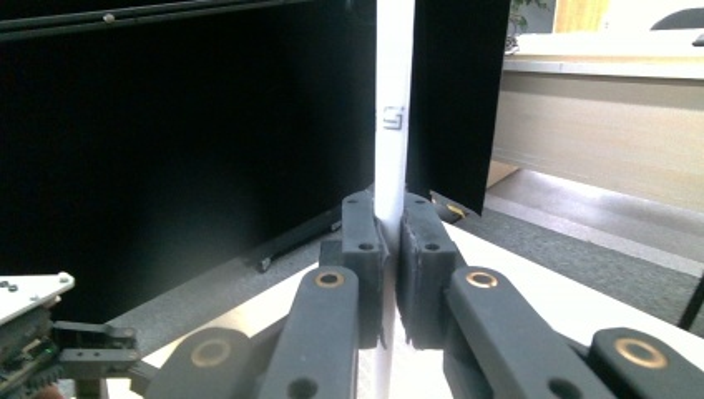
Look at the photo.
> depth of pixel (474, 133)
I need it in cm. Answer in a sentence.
Pixel (474, 133) has a depth from the camera of 139.7 cm.
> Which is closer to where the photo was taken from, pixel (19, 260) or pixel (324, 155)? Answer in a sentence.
Between pixel (324, 155) and pixel (19, 260), the nearer to the camera turns out to be pixel (19, 260).
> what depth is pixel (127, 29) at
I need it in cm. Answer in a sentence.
Relative to the camera, pixel (127, 29) sits at a depth of 95.8 cm.
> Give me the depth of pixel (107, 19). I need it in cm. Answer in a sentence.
Pixel (107, 19) has a depth from the camera of 91.7 cm.
